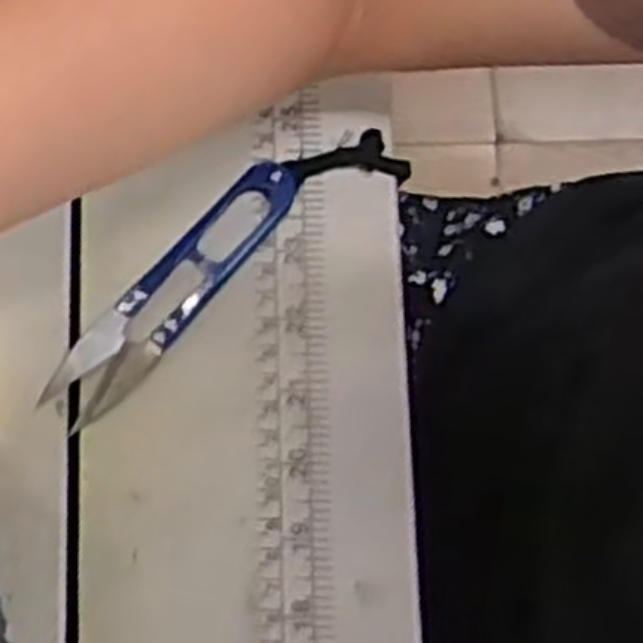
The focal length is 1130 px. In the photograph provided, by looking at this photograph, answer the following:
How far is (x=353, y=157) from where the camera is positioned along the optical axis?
0.416 metres

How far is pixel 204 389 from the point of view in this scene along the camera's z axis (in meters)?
0.404

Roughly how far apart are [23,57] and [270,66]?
8.0 cm

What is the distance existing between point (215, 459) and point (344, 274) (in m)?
0.082

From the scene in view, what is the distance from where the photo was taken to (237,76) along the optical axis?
328 mm

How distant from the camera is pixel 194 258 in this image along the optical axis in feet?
1.341

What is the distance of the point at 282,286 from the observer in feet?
1.356

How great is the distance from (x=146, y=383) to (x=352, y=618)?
108mm

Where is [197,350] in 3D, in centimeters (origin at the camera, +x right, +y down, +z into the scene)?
(-4.5, 1.0, 40.6)

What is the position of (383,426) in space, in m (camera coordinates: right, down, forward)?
(0.021, 0.037, 0.403)

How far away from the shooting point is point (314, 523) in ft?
1.301

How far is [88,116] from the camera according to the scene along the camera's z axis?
302 millimetres

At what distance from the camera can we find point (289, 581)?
0.393m

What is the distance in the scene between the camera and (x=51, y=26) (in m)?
0.290

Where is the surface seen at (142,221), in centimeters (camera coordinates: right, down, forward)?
(-6.8, -3.8, 41.8)
